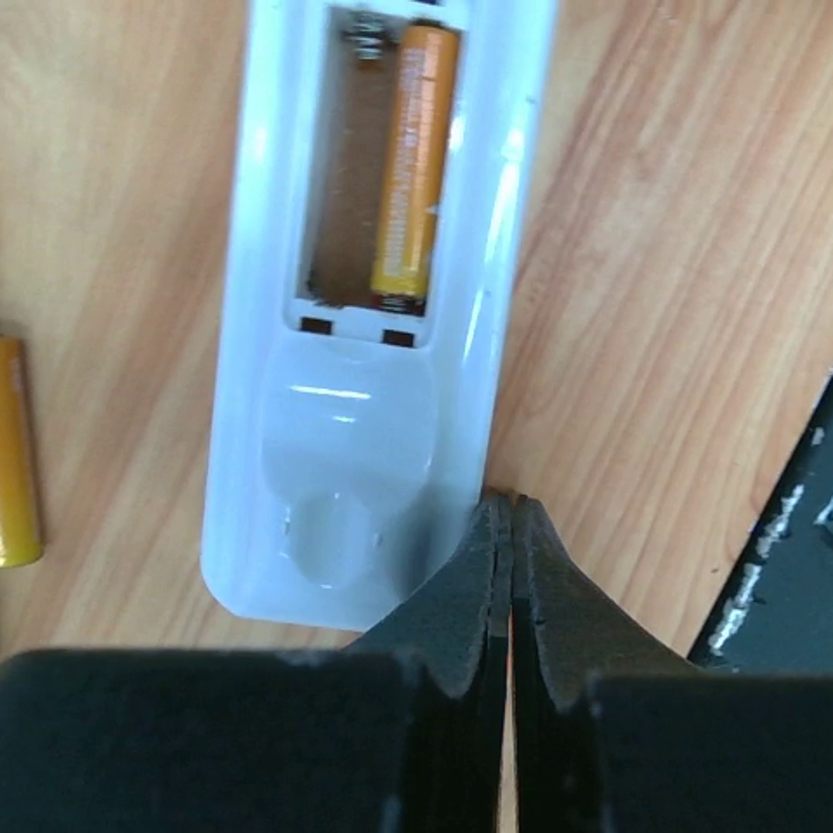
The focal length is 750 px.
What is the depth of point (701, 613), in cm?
16.0
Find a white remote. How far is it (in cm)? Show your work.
Pixel: (290, 434)
Edges: (225, 294), (508, 320)
Span in pixels = sqrt((508 - 225)^2 + (320 - 294)^2) = 284 px
Real span: about 5.0 cm
Distance = focal length * real span / span in pixels = 750 * 5.0 / 284 = 13.2 cm
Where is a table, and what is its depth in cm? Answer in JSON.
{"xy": [672, 261], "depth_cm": 14.6}
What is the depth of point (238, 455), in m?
0.14
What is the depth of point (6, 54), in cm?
13.0
